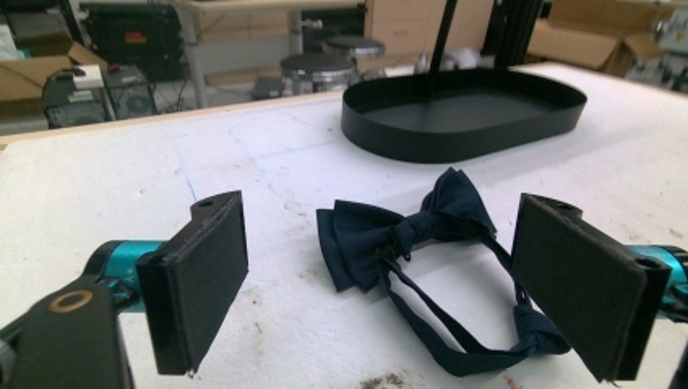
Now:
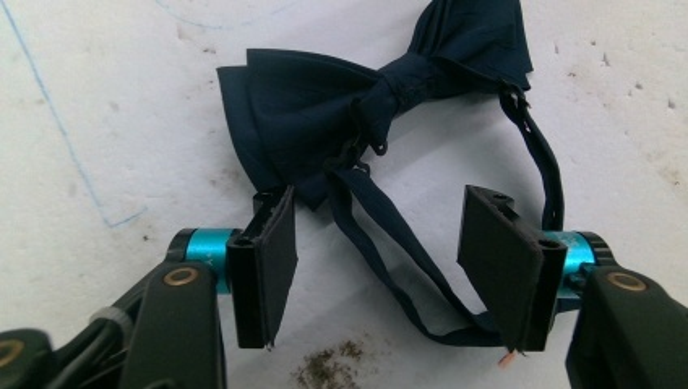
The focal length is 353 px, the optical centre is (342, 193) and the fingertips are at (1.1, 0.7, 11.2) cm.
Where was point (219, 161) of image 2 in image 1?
[305, 265]
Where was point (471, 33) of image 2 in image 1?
[454, 204]
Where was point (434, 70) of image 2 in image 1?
[435, 218]
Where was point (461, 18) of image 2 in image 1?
[447, 199]
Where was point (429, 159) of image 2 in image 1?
[438, 272]
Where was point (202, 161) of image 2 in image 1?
[294, 265]
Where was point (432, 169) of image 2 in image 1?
[441, 277]
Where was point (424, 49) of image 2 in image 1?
[428, 208]
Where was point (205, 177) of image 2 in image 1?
[295, 273]
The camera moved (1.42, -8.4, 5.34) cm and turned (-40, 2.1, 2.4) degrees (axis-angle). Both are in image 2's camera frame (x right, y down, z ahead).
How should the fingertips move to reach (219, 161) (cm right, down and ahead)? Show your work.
Same point in image 1: (305, 265)
Lens distortion: small
With the camera's turn undone = (305, 265) rotated by (40, -2.1, -2.4) degrees = (284, 3)
Disparity in y = 3 - 161 = -158 px
Pixels from centre = 3 - 193 = -190 px
Depth = (focal length · move down - pixels from centre · move ahead) / disparity = (353 · (-8.4) - (-190) · 5.34) / (-158) = (-2965.2 - (-1014.6)) / (-158) = -1950.6 / (-158) = 12.3 cm
Right of the camera = (x - centre x) · depth / focal length = (219 - 342) · 12.3 / 353 = -4.3 cm
Down from the camera = (y - centre y) · depth / focal length = (161 - 193) · 12.3 / 353 = -1.1 cm
Offset = (right, down, depth) - fingertips = (-4.3, -1.1, 12.3) - (1.1, 0.7, 11.2) = (-5.4, -1.8, 1.1) cm
Is that point where the fingertips would close? no
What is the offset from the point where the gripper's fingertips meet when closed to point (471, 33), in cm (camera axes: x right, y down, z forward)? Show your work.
Same point in image 1: (454, 204)
Lens distortion: small
With the camera's turn undone = (454, 204) rotated by (40, -2.1, -2.4) degrees = (462, -90)
Disparity in y = -90 - 33 = -123 px
Pixels from centre = -90 - 193 = -283 px
Depth = (focal length · move down - pixels from centre · move ahead) / disparity = (353 · (-8.4) - (-283) · 5.34) / (-123) = (-2965.2 - (-1511.22)) / (-123) = -1453.98 / (-123) = 11.8 cm
Right of the camera = (x - centre x) · depth / focal length = (471 - 342) · 11.8 / 353 = 4.3 cm
Down from the camera = (y - centre y) · depth / focal length = (33 - 193) · 11.8 / 353 = -5.3 cm
Offset = (right, down, depth) - fingertips = (4.3, -5.3, 11.8) - (1.1, 0.7, 11.2) = (3.2, -6.0, 0.6) cm
Is that point where the fingertips would close? no
